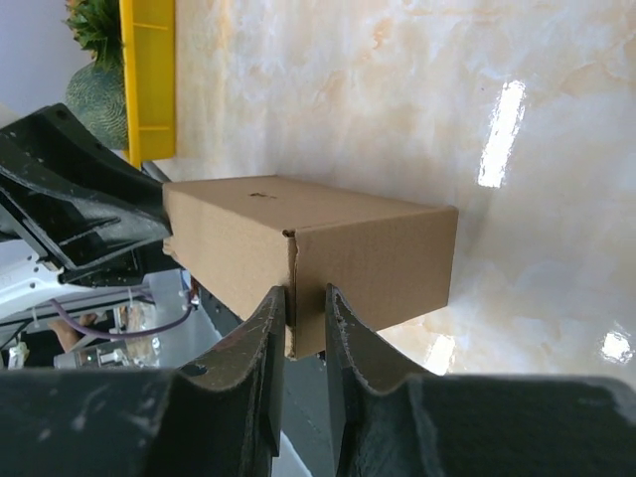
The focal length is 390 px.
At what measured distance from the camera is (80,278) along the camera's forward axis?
0.455 m

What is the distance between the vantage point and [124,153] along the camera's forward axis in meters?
0.550

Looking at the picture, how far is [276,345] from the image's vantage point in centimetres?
8.9

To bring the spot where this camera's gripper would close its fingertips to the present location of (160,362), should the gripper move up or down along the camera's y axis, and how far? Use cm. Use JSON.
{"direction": "down", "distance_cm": 22.5}

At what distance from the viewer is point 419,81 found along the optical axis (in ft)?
0.628

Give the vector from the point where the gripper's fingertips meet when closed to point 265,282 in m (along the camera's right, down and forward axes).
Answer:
(-0.017, -0.004, 0.007)

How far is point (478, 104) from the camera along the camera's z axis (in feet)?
0.550

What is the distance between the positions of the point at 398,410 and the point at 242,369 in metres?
0.042

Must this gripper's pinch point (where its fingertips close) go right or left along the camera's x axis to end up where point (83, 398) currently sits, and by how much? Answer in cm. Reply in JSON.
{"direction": "left", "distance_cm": 1.6}

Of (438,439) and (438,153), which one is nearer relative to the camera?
(438,439)

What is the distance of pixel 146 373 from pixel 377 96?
21.1 centimetres

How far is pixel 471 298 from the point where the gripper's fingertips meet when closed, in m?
0.085

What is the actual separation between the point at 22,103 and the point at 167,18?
34.7 centimetres

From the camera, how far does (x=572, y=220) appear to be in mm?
143

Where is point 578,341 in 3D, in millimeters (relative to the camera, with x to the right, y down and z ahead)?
(100, 38, 148)

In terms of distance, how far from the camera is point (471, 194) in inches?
6.97

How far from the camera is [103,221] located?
0.269 meters

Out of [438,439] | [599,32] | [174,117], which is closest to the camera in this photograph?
[438,439]

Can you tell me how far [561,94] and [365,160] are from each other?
111mm

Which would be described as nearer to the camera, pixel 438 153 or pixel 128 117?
pixel 438 153

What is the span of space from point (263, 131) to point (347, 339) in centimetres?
27.3

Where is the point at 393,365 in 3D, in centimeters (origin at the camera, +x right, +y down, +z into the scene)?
(1.5, 2.5, 7.8)

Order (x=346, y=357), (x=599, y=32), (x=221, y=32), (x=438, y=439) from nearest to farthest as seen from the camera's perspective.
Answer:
1. (x=438, y=439)
2. (x=346, y=357)
3. (x=599, y=32)
4. (x=221, y=32)

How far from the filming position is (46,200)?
0.264 meters

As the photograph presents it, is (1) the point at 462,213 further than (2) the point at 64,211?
No

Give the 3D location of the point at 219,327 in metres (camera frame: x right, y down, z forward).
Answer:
(-0.125, 0.108, 0.493)

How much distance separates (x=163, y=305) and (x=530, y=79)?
75.3 centimetres
